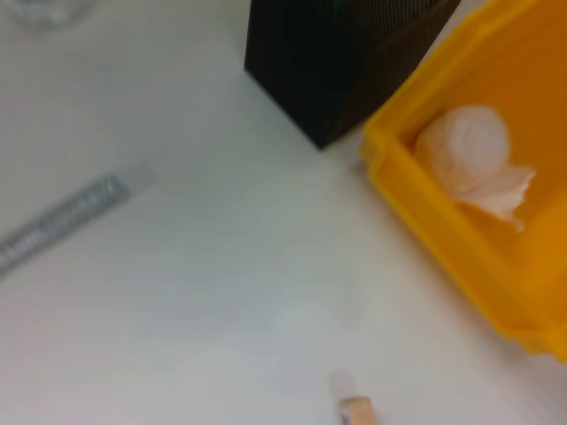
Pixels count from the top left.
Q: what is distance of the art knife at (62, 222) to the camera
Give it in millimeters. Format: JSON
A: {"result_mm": 276}
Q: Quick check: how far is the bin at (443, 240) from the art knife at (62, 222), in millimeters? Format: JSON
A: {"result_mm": 191}
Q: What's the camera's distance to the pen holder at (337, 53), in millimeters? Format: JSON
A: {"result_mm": 240}
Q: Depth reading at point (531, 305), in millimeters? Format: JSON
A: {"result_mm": 237}
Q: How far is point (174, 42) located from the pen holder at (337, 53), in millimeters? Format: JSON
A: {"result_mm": 121}
